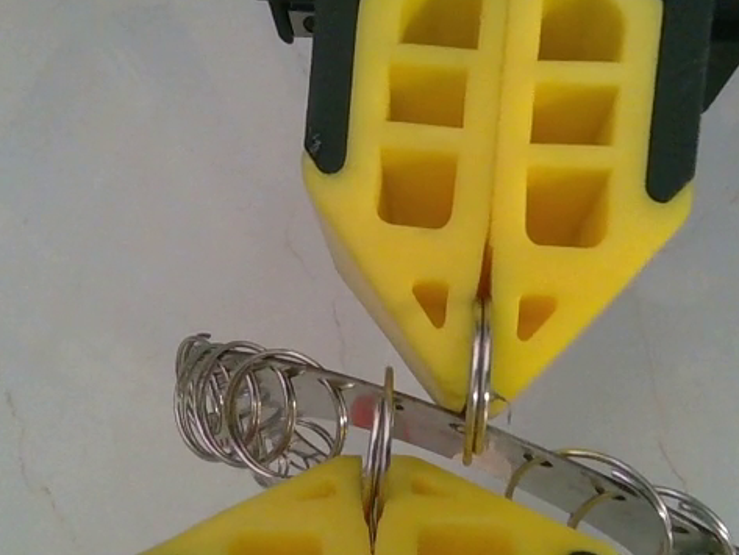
Work out whether the surface at (405, 257) or the surface at (80, 419) is the more distant one.
Answer:
The surface at (80, 419)
Does the surface at (336, 39) lie beyond 7cm of the camera? Reply YES or NO.
Answer:
YES
How far off is the surface at (467, 238) from whoever took this picture, in cm?
Answer:
8.0cm
